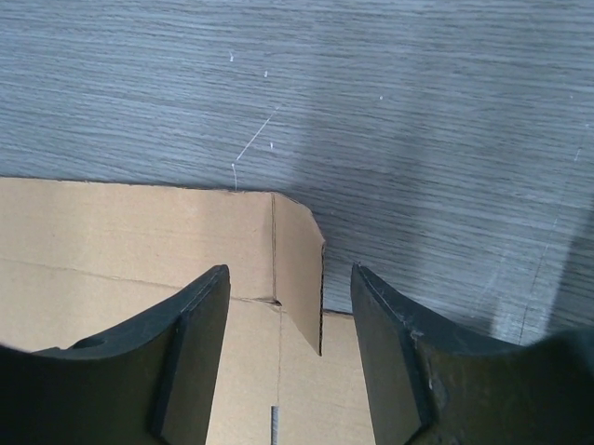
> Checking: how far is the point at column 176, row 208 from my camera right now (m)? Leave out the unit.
0.206
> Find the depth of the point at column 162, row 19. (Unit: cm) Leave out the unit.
19.4
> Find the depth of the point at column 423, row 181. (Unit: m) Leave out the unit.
0.165
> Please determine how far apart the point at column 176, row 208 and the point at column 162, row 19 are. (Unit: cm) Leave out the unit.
10.1
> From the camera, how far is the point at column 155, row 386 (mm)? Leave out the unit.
71
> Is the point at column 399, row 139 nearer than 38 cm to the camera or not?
yes
